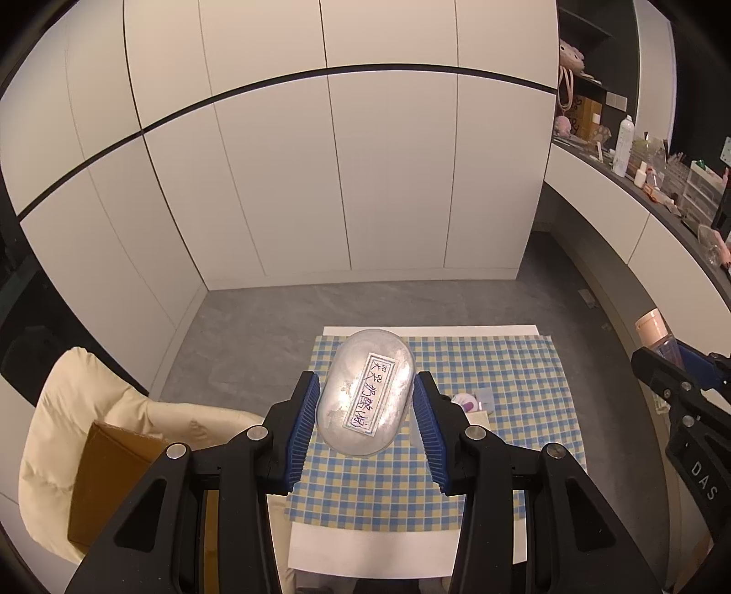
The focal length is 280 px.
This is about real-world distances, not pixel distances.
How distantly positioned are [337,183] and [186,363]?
1.096 metres

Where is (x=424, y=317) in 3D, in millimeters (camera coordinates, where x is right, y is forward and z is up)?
(276, 1264, -32)

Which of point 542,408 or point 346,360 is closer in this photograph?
point 346,360

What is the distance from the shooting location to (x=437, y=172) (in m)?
1.010

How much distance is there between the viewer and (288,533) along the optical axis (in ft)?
1.310

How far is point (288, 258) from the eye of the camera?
4.434ft

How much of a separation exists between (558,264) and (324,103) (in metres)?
1.608

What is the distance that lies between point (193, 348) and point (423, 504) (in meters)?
1.285

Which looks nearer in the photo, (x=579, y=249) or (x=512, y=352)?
(x=512, y=352)

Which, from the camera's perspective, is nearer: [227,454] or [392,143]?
[227,454]

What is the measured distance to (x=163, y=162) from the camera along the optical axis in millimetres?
923

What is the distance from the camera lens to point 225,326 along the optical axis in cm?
131.2

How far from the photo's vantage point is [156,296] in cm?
106.5

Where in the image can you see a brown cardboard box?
[110, 471]

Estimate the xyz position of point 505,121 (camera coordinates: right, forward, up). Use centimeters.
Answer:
(55.0, 80.9, 73.3)

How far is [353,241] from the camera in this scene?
50.13 inches

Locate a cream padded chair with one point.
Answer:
(69, 411)

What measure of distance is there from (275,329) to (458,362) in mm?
936

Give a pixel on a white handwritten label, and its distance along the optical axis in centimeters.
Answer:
[367,391], 11.6 centimeters

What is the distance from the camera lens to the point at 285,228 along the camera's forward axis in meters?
1.222
